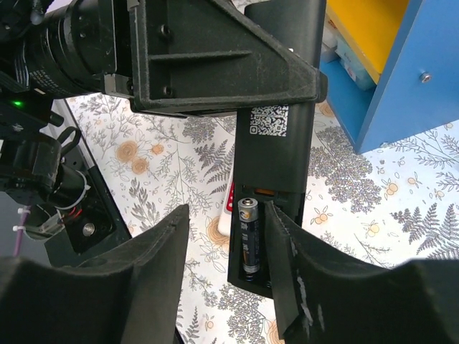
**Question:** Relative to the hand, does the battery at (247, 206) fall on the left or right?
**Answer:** right

